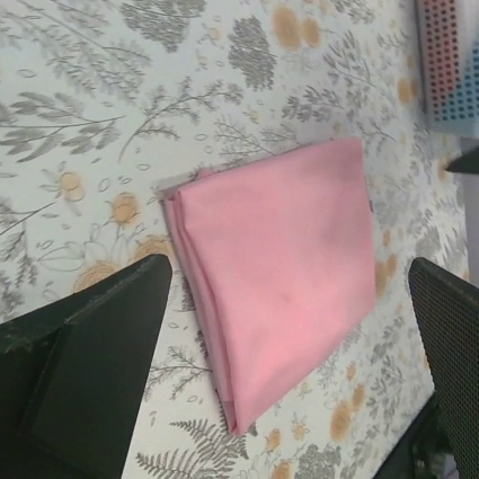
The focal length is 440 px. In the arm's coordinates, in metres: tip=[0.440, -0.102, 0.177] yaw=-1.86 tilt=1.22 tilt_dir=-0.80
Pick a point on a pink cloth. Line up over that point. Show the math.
Pink cloth: at (272, 233)
Where the gripper would land: (54, 257)
Error right in the picture: about 0.166 m
Error up in the picture: about 0.018 m
Picture right, in the arm's axes = (cos(yaw), sin(yaw)) = (cos(-1.86), sin(-1.86)) = (-0.285, -0.958)
Picture up, in the arm's axes = (-sin(yaw), cos(yaw)) = (0.958, -0.285)
Move = error right * picture right + error up * picture up = 0.166 * (-0.285, -0.958) + 0.018 * (0.958, -0.285) = (-0.030, -0.164) m
Goal = tip + move = (0.440, -0.102) + (-0.030, -0.164) = (0.410, -0.266) m
Distance to move = sqrt((-0.030)^2 + (-0.164)^2) = 0.167 m
Lined up before moving (within 0.02 m)? 0.167 >= 0.02, so no
